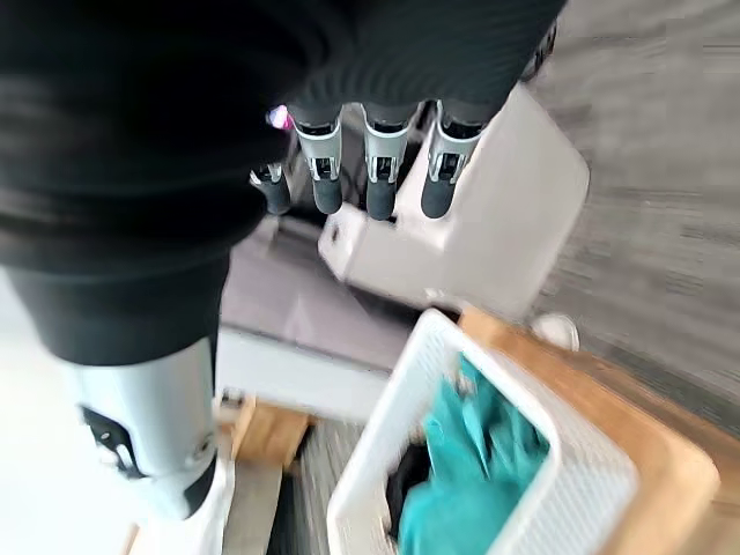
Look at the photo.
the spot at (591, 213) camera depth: 95.5 centimeters.
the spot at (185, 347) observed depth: 7.0 centimeters.
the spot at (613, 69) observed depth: 105.9 centimeters.
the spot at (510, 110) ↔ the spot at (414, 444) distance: 76.8 centimeters.
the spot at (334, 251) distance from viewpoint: 98.2 centimeters.
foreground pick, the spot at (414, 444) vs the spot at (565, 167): The spot at (414, 444).
